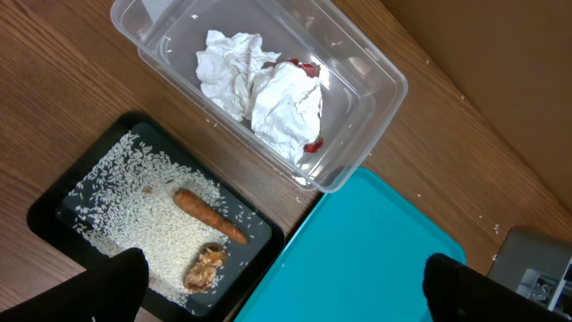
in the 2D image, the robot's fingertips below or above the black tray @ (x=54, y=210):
Below.
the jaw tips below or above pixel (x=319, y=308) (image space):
Above.
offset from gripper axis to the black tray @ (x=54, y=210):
Left 296 mm / down 143 mm.
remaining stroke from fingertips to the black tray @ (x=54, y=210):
228 mm.
